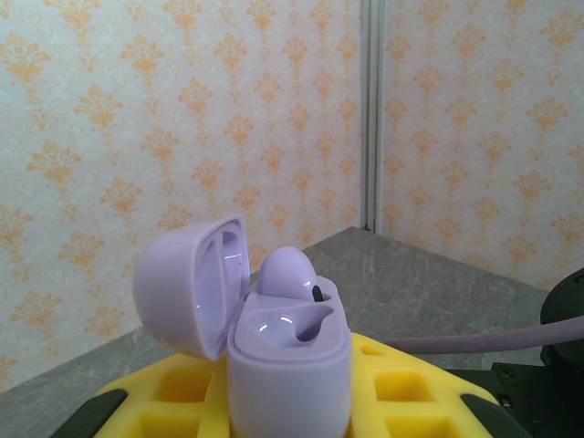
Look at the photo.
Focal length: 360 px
> distance camera point [254, 119]
Report lengths in cm. Just the number.
64.0
> With the lilac case at [287, 365] as zero, what's the depth of point [373, 135] (cm)? Just the number.
77.3
> What is the direct line distance between point [433, 303] and the lilac case at [287, 365] (cm)? Just the number.
60.6
> Point [37, 286] — depth (cm)? Just the number.
47.9
> How far would I have to move to get from point [92, 318] to point [37, 286] in a straight line (cm)? Just the number.
9.4
> Please report the distance between the lens and point [182, 180]. Report lengths in cm. Just the number.
58.0
> Next: point [361, 138] or point [92, 318], which is closer to the camera?
point [92, 318]
